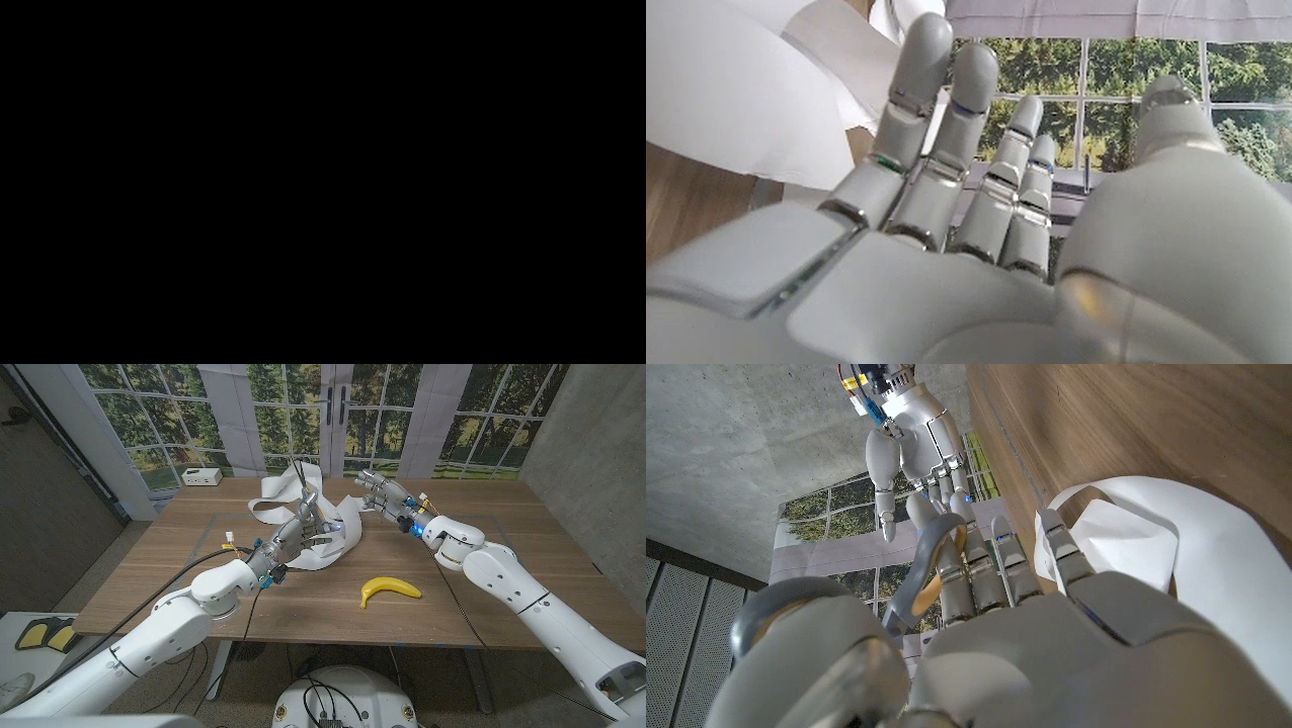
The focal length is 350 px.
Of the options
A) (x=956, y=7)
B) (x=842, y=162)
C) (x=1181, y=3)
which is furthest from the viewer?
(x=956, y=7)

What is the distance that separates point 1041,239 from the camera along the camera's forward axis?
12.6 centimetres

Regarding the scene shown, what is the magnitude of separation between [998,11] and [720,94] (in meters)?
0.565

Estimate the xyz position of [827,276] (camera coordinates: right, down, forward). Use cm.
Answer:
(-2.5, 1.5, 6.8)

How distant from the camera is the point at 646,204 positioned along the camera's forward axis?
0.239 m

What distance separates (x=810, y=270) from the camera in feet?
0.226

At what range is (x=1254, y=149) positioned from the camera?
46.4cm

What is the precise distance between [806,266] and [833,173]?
269mm

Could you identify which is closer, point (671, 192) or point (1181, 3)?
point (671, 192)

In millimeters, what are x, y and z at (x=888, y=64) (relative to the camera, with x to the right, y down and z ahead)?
(-87, -124, 412)

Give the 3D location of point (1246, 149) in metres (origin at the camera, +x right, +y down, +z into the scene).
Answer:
(0.412, -0.044, 0.467)

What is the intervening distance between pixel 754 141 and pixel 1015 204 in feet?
0.619

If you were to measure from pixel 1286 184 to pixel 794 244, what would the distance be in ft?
1.981

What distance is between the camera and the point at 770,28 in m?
0.212

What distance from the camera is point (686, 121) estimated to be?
0.206m

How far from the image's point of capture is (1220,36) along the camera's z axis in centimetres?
53.8

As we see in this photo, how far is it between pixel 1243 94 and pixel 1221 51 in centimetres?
8.2

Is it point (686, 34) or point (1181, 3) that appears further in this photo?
point (1181, 3)

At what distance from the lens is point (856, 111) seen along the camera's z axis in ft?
1.535

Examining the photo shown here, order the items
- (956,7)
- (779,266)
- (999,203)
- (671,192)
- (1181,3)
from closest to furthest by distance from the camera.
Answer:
(779,266), (999,203), (671,192), (1181,3), (956,7)

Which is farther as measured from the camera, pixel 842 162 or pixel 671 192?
pixel 842 162

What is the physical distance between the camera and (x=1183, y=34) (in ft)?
1.819

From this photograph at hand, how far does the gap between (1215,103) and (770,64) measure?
578 millimetres
